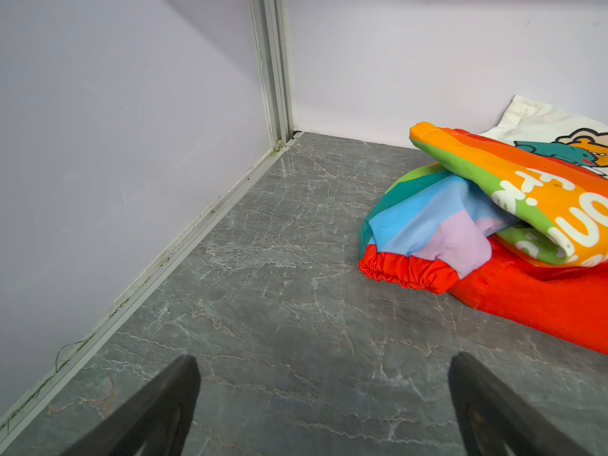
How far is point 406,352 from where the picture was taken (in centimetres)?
18.6

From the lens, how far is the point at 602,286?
0.545ft

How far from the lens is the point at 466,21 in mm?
303

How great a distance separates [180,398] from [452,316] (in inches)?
7.81

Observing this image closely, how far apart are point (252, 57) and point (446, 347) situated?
0.424 meters

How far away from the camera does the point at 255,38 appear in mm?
385

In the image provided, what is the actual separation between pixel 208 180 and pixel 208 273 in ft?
0.530

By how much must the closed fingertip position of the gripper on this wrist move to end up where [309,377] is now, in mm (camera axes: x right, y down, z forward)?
(0, 48, 87)

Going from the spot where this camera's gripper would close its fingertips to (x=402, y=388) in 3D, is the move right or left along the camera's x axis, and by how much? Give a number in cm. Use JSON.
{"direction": "right", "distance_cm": 6.2}

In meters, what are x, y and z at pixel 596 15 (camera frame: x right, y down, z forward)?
(0.318, -0.217, 0.256)

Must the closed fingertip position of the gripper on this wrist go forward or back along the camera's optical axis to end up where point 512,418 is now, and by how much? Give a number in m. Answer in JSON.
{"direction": "back", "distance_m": 0.032}

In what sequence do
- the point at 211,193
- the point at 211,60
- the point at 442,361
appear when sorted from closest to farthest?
1. the point at 442,361
2. the point at 211,60
3. the point at 211,193

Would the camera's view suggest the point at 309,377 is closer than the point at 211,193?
Yes

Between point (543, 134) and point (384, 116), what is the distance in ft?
0.682

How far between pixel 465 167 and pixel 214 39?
1.058 ft

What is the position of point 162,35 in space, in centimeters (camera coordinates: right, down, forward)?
(-14.3, -18.3, 26.7)

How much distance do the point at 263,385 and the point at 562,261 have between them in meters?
0.224

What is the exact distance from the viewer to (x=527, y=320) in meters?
0.177

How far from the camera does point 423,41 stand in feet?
1.093

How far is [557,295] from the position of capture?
6.49 inches

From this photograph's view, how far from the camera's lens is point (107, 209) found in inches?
10.20

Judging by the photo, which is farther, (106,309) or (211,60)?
(211,60)

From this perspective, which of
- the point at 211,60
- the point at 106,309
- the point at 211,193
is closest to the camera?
the point at 106,309

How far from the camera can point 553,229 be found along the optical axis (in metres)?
0.168

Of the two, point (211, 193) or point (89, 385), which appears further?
point (211, 193)

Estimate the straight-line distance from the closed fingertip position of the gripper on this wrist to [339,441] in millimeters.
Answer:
95

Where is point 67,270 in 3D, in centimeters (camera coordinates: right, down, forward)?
(-20.8, 3.5, 24.0)
